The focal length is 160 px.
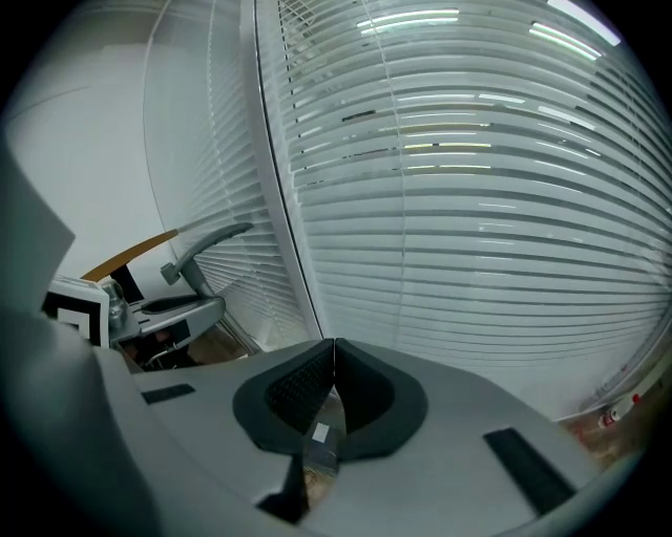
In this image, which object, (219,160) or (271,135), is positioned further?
(219,160)

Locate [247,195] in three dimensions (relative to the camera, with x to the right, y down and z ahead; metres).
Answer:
(-0.169, -0.131, 0.258)

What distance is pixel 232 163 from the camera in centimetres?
23.8

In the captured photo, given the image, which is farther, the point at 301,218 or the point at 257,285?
the point at 257,285

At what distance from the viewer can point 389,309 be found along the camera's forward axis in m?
0.238

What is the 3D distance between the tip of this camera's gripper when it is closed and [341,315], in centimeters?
18.5

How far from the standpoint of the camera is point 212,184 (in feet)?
0.945

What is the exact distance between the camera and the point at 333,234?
223 mm

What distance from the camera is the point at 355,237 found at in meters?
0.211

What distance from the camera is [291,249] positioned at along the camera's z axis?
0.832 feet

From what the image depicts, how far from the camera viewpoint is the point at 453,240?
0.157 meters

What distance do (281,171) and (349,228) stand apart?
0.129 m

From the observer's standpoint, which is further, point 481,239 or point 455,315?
point 455,315

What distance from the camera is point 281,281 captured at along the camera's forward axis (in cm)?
31.9

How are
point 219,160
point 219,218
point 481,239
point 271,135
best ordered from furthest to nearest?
point 219,218
point 219,160
point 271,135
point 481,239

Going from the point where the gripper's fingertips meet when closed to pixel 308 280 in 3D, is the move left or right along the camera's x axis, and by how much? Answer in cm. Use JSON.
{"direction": "left", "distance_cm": 4.5}

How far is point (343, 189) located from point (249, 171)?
180mm

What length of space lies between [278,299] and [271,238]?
0.497 feet

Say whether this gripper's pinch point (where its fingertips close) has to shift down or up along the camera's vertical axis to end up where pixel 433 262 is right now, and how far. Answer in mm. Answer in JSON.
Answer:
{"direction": "up", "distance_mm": 57}

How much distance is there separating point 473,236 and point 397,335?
0.192m

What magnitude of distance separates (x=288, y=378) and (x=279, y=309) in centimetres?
34.1

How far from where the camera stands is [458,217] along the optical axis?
0.144 meters

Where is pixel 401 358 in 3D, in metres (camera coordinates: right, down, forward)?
(0.035, 0.051, 0.076)

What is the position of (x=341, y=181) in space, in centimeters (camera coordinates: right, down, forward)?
(0.5, -10.5, 18.4)

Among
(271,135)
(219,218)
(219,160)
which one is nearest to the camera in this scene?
(271,135)

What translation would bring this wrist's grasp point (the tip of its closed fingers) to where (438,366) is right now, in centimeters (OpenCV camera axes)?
(5.8, -0.2, -4.2)

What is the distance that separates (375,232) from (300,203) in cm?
11.6
